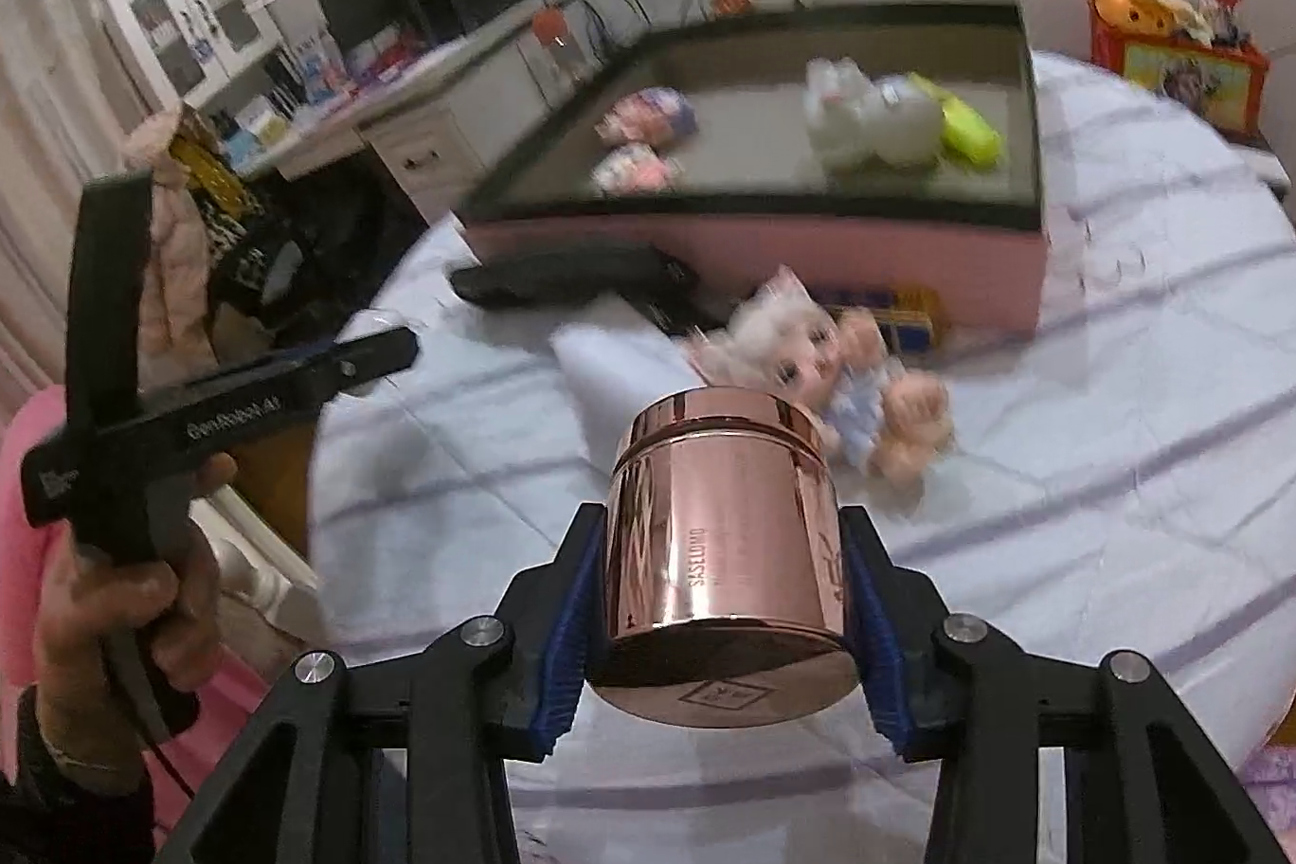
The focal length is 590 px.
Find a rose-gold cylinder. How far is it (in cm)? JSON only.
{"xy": [721, 565], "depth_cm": 8.4}
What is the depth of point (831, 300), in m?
0.216
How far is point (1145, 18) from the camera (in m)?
0.595
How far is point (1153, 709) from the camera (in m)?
0.052
